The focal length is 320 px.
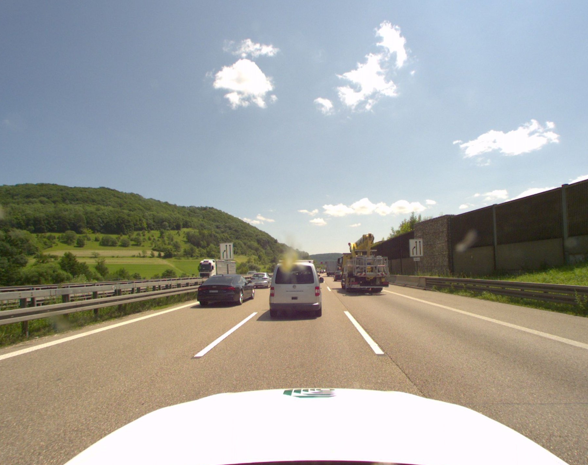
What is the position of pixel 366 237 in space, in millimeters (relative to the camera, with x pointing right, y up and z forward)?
(4551, -362, 19654)

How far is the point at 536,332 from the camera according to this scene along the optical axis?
682 centimetres

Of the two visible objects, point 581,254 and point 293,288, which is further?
point 581,254

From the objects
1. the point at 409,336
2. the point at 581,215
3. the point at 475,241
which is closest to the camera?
the point at 409,336

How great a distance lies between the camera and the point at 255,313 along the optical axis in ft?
36.9

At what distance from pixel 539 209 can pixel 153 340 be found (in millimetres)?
21597

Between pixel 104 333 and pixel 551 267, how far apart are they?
70.5 feet

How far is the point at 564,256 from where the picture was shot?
1687 cm

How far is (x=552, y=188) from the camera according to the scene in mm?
17734

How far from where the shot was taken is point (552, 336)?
6.43m

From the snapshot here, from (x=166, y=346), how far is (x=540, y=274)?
18.2m

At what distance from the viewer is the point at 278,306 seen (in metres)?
9.59

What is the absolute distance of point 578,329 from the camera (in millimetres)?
7083

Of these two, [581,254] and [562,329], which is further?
[581,254]

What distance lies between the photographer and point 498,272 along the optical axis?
21.2m

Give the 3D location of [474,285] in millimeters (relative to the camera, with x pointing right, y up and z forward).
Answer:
(9760, -2828, 16490)

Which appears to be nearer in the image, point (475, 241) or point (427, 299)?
point (427, 299)

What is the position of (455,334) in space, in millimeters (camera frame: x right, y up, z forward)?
(3652, -2276, 6793)

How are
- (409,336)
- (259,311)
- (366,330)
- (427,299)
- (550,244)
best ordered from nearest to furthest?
(409,336)
(366,330)
(259,311)
(427,299)
(550,244)

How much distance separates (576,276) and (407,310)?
9.05 m

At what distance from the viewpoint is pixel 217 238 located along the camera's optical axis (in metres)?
29.8

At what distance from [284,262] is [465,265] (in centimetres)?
1956

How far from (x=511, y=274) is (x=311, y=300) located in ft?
52.1
